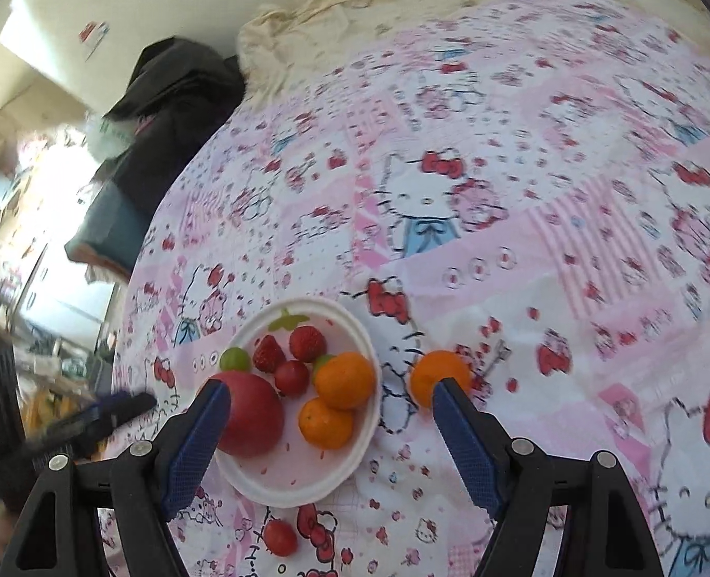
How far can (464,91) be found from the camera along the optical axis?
1.109 feet

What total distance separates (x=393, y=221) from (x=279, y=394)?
0.644 ft

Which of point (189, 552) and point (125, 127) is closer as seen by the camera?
point (189, 552)

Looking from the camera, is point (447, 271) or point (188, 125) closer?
point (447, 271)

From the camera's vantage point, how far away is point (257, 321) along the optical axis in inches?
12.93

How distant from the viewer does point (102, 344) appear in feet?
6.067

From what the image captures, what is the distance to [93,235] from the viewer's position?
45.8cm

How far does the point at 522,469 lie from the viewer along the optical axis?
0.064 metres

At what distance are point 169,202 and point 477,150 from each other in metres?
0.529

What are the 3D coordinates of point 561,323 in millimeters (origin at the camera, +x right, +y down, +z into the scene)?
(143, 22, 188)

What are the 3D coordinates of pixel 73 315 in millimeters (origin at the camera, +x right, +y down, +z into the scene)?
(-2174, 193, 1764)

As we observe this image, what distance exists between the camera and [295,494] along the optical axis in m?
0.218

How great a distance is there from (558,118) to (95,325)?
287.9 centimetres

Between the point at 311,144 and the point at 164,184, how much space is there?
17.76 inches

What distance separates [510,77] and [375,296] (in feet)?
1.102

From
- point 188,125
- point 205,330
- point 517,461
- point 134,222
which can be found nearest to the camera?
point 517,461

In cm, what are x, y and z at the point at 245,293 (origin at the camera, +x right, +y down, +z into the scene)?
(-13.2, 0.6, 37.2)

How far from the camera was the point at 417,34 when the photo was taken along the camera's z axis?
52.4cm

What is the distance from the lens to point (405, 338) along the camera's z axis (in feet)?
0.833

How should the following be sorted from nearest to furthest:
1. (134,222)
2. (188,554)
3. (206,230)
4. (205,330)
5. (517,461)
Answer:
1. (517,461)
2. (188,554)
3. (205,330)
4. (206,230)
5. (134,222)

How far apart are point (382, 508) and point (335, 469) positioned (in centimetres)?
4.9

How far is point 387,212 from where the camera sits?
30.4 cm

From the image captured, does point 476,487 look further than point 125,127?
No
